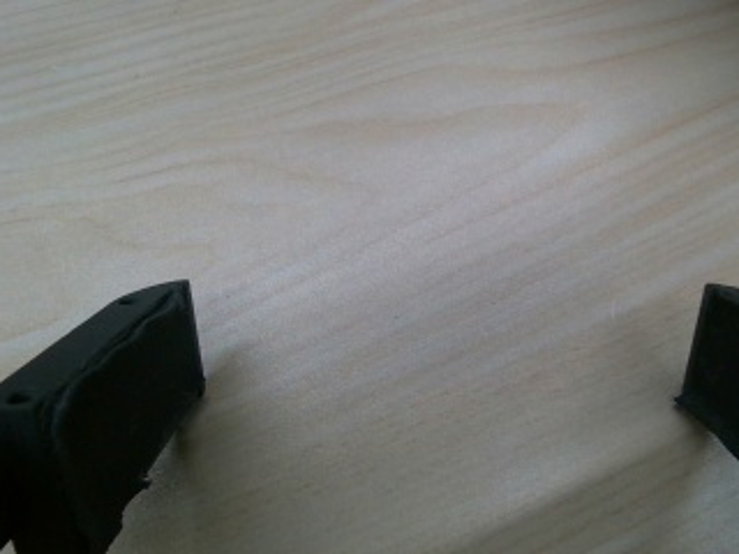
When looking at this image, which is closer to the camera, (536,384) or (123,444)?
(123,444)

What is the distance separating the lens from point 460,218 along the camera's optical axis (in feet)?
0.369

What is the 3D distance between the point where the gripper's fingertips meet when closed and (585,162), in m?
0.050

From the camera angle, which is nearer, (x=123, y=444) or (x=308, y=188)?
(x=123, y=444)

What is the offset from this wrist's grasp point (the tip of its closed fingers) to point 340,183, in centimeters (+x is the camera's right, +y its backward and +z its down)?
(-2.3, -0.6, -2.9)

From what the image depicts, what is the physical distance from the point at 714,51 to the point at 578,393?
0.347 feet

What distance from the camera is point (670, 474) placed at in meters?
0.087

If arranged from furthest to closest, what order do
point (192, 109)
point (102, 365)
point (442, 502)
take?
point (192, 109) > point (442, 502) > point (102, 365)

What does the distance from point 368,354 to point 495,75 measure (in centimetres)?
8.2

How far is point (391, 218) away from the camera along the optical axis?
0.114 metres

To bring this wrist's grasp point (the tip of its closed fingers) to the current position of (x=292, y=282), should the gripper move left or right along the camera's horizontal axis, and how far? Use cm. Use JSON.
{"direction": "left", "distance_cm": 3.2}

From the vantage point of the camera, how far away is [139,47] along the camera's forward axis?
143 mm

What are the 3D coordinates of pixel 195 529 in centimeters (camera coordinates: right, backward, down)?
(-3.0, -8.9, 4.4)

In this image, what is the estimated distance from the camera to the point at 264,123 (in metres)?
0.128

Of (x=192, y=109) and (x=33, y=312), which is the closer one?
(x=33, y=312)

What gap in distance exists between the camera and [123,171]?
0.124 meters

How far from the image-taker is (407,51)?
0.136 meters

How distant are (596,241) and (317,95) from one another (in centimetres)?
7.8

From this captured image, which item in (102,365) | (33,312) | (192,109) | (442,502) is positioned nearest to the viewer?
(102,365)

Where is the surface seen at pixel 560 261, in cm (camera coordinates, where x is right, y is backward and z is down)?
(4.1, -10.6, -0.3)

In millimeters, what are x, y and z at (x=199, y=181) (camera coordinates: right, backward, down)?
(-40, -121, -23)

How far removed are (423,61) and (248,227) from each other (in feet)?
0.216

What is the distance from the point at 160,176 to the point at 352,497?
0.086 metres

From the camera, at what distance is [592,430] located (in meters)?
0.091

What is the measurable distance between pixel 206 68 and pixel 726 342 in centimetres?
13.5

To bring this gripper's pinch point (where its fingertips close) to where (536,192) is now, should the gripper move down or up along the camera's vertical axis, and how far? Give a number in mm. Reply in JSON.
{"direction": "up", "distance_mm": 27}

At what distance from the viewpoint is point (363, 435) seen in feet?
0.308
